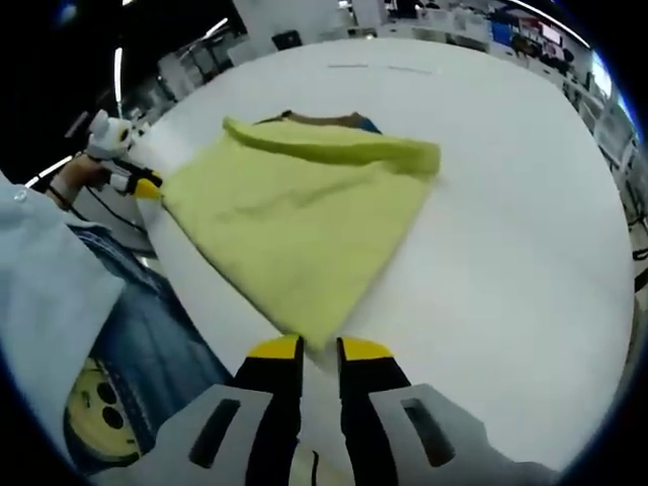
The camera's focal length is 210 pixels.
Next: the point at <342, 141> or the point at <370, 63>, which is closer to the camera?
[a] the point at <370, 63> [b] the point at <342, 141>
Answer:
[b] the point at <342, 141>
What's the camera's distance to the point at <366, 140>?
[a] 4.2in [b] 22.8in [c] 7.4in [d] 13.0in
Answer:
[c] 7.4in
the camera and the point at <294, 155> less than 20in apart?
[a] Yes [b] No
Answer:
[a] Yes
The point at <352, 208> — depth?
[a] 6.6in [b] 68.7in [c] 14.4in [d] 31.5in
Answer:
[a] 6.6in
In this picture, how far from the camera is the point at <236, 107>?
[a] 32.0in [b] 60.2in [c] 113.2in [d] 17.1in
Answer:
[d] 17.1in
